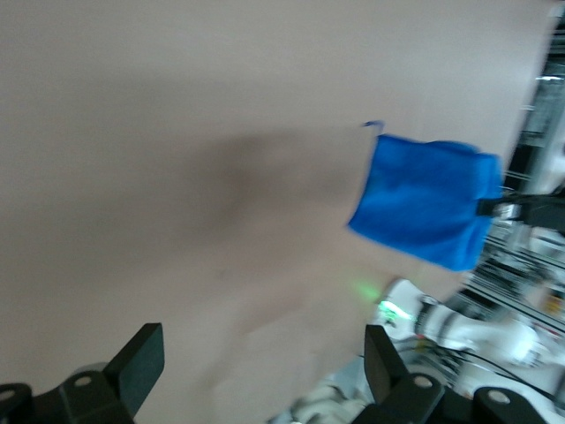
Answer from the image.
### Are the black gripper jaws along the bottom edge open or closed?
Open

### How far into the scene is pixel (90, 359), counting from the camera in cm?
53.3

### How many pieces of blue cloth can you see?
Just one

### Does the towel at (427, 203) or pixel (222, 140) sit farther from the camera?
pixel (222, 140)

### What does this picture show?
A tilted, slightly blurry view from a robot's gripper shows a blue cloth held in the air by another dark gripper, with a pale, plain surface behind it and a white robot arm with a green light nearby.

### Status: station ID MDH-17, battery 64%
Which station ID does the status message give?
The station ID given is MDH-17.

